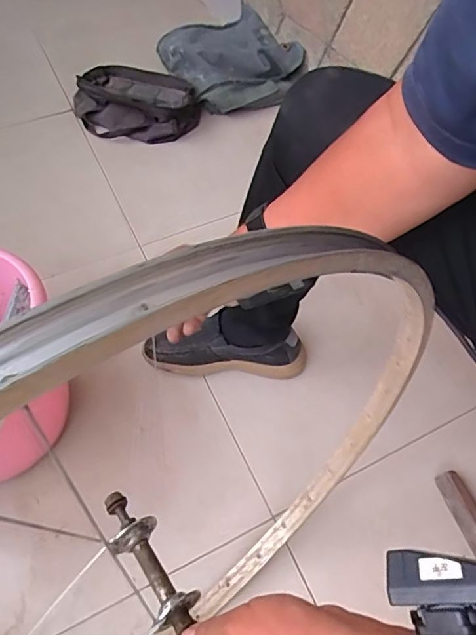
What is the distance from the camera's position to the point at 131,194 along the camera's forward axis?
1107 millimetres

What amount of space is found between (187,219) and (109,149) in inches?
13.04

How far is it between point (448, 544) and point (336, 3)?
110.5cm

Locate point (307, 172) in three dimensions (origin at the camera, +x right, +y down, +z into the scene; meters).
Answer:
(0.062, -0.128, 0.420)

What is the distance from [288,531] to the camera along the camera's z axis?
0.63m

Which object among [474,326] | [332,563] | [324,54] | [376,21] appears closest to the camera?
[474,326]

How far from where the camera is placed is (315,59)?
1.22 meters

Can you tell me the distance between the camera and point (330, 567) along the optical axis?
64.5 cm

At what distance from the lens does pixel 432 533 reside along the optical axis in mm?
664

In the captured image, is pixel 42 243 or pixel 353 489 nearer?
pixel 353 489

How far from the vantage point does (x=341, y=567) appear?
0.64 meters

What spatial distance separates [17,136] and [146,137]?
1.441ft

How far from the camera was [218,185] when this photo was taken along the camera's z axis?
3.703 feet

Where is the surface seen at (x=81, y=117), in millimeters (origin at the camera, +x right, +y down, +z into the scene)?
(-425, -547, 1322)

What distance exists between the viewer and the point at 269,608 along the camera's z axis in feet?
1.04

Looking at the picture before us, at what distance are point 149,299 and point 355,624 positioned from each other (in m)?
0.24

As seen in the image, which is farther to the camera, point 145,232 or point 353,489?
point 145,232

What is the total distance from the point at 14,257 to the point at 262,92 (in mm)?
936

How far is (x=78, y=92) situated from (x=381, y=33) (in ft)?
2.62

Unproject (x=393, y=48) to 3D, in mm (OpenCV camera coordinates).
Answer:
(324, -559, 971)

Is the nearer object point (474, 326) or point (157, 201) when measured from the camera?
point (474, 326)

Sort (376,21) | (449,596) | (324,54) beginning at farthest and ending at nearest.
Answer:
(324,54) → (376,21) → (449,596)

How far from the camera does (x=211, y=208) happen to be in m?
1.10
